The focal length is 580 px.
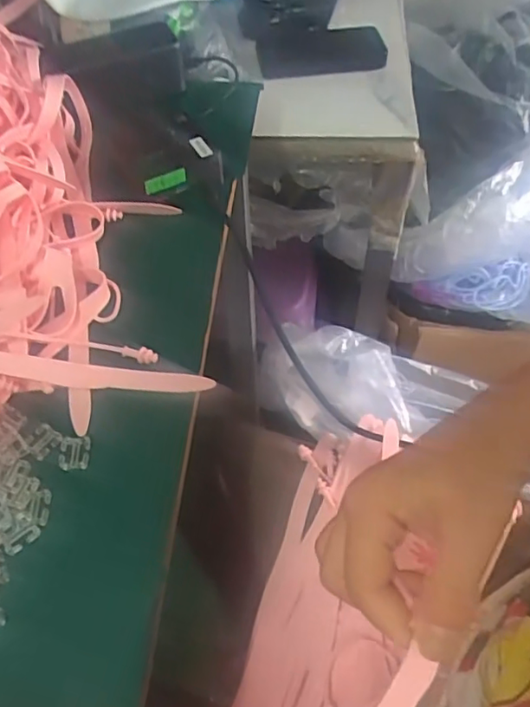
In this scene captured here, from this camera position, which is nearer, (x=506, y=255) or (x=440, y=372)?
(x=506, y=255)

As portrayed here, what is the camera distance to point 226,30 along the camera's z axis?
690 millimetres

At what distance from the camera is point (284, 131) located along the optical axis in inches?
25.27

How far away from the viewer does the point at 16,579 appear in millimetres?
292

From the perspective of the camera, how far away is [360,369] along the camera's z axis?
84.7cm

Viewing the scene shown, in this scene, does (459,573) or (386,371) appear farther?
(386,371)

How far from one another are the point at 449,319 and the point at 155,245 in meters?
0.674

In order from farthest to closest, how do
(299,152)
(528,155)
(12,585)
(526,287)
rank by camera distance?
(526,287) > (528,155) > (299,152) > (12,585)

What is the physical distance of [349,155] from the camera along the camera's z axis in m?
0.657

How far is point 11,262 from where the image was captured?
0.396 meters

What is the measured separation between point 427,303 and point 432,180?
22.7cm

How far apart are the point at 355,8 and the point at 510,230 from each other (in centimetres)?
37.5

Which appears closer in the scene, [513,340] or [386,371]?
[386,371]

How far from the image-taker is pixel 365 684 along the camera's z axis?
36.5 centimetres

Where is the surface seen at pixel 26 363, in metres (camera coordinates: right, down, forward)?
(-0.145, 0.006, 0.350)

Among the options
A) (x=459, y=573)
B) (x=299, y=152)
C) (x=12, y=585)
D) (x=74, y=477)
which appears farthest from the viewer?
(x=299, y=152)

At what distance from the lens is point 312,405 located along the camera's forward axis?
914mm

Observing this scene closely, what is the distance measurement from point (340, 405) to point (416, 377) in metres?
0.169

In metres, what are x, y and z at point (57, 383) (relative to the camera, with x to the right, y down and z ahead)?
(-0.127, 0.018, 0.353)

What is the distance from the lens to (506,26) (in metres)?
0.873

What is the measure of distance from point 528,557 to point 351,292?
2.311 ft

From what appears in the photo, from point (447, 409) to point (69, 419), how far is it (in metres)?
0.769

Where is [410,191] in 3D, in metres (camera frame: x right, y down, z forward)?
(0.174, -0.193, 0.695)
